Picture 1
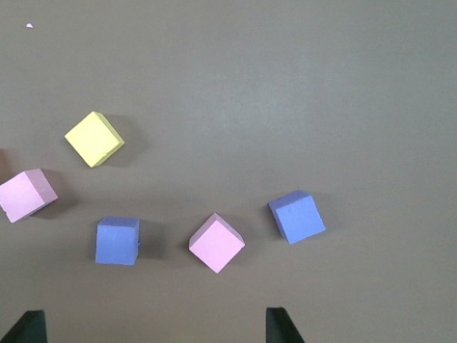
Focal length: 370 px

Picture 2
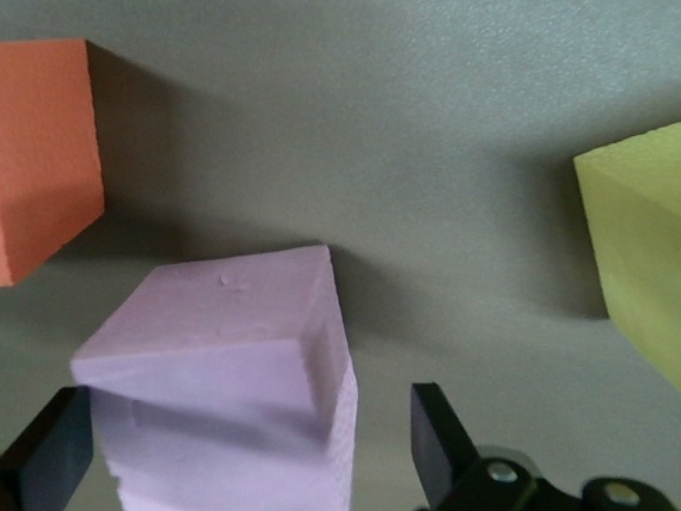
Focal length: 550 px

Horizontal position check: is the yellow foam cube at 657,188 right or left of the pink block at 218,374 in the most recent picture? right
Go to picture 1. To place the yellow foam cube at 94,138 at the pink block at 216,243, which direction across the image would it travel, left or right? right
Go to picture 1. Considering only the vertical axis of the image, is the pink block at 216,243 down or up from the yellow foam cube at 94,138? down
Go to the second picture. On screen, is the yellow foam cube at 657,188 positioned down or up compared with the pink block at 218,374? up
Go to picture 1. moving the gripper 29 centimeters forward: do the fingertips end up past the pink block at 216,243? no
